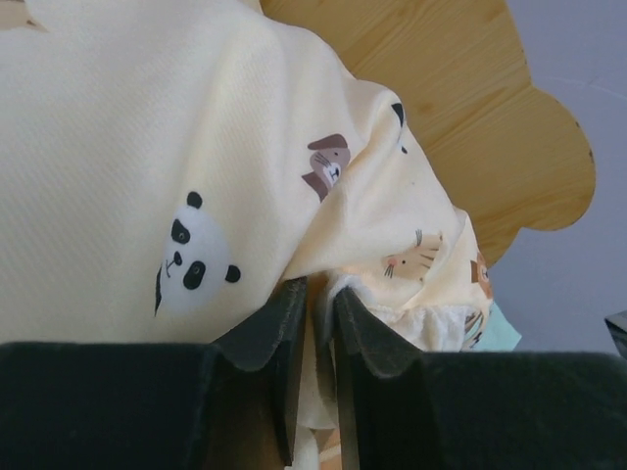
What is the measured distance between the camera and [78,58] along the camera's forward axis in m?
0.114

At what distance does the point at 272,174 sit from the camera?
114mm

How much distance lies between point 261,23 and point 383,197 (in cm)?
7.6

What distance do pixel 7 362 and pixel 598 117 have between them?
2.066ft

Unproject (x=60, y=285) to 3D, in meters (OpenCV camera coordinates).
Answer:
(-0.066, 0.012, 0.096)

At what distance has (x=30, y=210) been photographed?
0.312 ft

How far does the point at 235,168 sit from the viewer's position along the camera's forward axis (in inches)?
4.53

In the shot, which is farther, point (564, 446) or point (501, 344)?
point (501, 344)

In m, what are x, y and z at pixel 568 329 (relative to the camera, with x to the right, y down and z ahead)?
(0.405, 0.148, 0.615)

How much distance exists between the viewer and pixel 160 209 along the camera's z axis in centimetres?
10.7

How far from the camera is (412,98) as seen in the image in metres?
0.298

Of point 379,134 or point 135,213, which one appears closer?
point 135,213

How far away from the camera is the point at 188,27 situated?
122 millimetres

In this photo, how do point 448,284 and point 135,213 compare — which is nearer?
point 135,213

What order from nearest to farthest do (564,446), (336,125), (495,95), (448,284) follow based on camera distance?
1. (564,446)
2. (336,125)
3. (448,284)
4. (495,95)

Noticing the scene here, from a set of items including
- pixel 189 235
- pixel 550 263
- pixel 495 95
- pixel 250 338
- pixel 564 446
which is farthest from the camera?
pixel 550 263

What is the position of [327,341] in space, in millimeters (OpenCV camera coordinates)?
(3, 33, 125)

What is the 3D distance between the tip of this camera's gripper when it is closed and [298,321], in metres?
0.049

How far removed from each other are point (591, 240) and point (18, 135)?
2.156 feet

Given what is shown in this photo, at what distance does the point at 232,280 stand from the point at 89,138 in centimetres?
5.5

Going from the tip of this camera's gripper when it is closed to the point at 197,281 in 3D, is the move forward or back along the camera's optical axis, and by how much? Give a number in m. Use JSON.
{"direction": "back", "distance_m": 0.039}

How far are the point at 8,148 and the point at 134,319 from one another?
0.180ft

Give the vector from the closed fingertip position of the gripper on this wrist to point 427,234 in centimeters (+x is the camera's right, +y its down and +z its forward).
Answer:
(4.4, -2.0, 0.4)

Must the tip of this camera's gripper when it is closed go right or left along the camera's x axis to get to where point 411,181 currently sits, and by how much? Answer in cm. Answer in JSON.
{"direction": "right", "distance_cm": 4.0}

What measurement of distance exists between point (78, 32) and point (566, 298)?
0.689m

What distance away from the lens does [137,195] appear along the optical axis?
4.07 inches

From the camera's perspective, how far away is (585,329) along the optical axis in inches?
23.68
